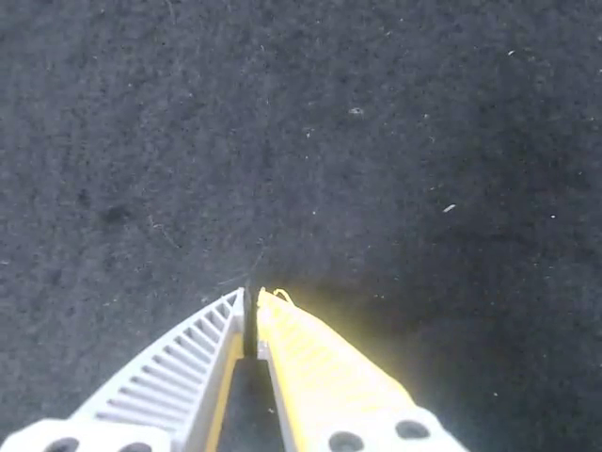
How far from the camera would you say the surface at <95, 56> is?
Roughly 6.1 in.
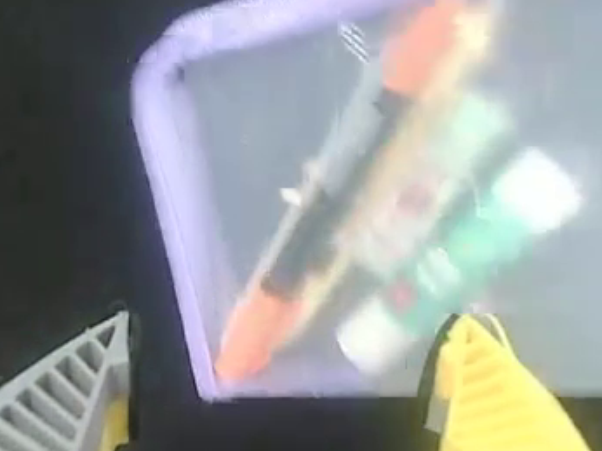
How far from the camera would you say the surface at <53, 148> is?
Roughly 11.3 in.
